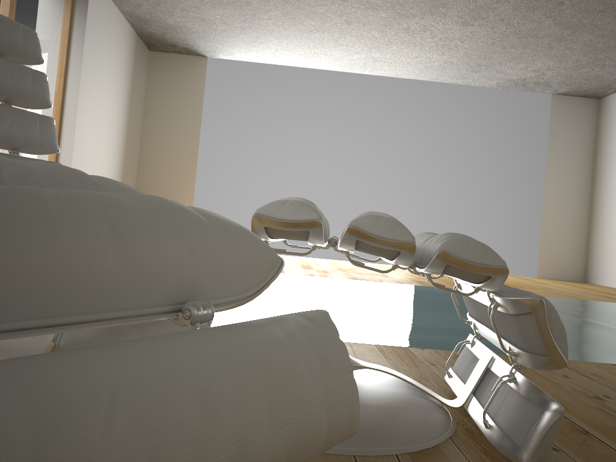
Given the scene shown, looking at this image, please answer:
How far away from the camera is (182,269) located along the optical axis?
447mm

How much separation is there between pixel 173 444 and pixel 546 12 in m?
5.23

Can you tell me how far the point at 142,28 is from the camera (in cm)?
602

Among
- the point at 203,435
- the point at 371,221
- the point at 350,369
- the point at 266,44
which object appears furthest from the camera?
the point at 266,44

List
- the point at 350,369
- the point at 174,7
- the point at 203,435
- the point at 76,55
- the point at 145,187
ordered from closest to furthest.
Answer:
the point at 203,435 < the point at 350,369 < the point at 76,55 < the point at 174,7 < the point at 145,187

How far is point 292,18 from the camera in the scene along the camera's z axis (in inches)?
210

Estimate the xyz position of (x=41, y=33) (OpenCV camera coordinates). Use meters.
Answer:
(-2.11, -1.44, 4.22)

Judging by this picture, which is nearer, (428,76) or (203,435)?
(203,435)

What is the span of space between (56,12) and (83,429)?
16.3ft

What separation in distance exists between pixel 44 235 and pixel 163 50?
6947mm

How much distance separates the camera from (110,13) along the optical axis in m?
5.28

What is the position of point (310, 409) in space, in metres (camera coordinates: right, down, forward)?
(0.00, 0.14, 0.39)

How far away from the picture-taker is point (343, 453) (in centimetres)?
91

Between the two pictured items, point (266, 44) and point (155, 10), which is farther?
point (266, 44)

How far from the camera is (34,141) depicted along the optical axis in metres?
1.66

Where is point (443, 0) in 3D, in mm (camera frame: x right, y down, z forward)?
(1177, -1857, 4625)

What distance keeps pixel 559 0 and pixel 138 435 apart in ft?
16.6

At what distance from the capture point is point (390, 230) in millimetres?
920

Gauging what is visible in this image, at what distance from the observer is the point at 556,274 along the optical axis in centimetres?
704

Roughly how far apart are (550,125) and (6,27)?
22.5ft

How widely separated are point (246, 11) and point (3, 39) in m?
3.90

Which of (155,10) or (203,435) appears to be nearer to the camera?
(203,435)

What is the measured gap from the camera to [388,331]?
211cm
